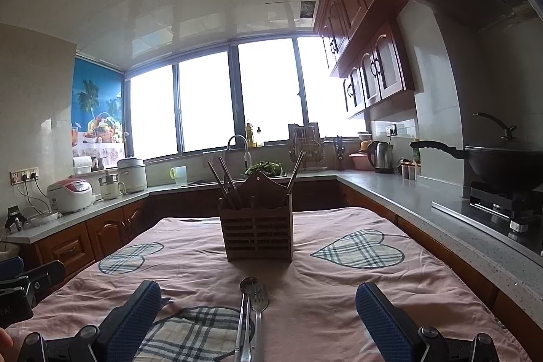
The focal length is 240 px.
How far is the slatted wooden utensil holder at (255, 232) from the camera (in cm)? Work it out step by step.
Real size ≈ 15.1 cm
Opposite edges: (220, 218), (292, 216)
Apparent size = sqrt((292 - 220)^2 + (218 - 216)^2) = 72 px
Depth = focal length * real size / apparent size = 240 * 15.1 / 72 = 50.3 cm
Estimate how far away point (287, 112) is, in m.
2.19
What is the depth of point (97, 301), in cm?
34.7
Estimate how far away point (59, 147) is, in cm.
130.9
